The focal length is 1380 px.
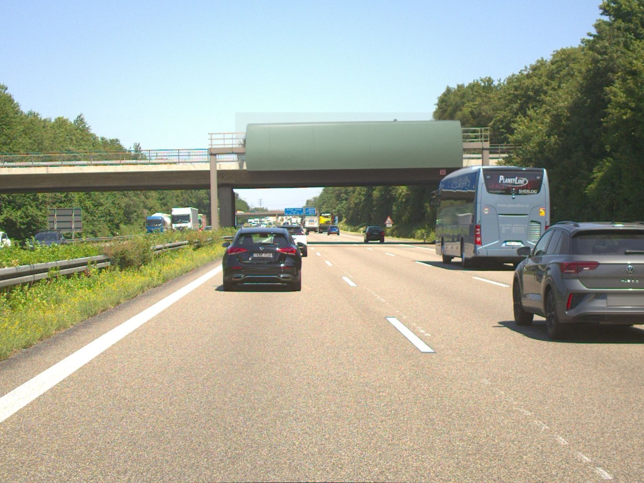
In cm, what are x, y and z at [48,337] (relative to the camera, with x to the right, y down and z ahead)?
(-339, 118, 1702)

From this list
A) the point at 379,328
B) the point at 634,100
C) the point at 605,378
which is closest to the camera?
the point at 605,378

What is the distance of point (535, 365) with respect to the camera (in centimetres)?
1505

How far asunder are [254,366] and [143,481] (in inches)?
261

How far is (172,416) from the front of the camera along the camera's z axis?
1099 cm

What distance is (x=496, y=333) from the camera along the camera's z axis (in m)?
19.3

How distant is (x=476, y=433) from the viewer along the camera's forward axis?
10.1 m

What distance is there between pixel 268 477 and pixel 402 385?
4.83 meters

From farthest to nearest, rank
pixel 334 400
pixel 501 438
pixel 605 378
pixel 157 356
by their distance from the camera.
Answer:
pixel 157 356 > pixel 605 378 > pixel 334 400 > pixel 501 438

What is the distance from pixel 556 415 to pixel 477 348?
19.5ft

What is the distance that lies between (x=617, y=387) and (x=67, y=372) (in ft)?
18.0

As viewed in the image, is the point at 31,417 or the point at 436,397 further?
the point at 436,397

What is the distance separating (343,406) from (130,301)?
1477cm

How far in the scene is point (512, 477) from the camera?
8.45 meters

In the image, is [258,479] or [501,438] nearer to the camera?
[258,479]

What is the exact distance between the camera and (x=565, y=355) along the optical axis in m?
16.2

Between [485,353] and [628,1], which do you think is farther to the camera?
[628,1]

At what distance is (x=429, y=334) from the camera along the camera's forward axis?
19314 millimetres

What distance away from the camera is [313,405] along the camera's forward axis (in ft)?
38.4

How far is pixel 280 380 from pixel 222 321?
26.7 ft

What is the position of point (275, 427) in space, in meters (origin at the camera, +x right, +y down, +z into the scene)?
(-0.35, 1.38, 10.32)

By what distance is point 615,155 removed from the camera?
78.1 m

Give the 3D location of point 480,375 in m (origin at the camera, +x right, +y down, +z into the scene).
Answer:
(1.62, 1.36, 14.09)
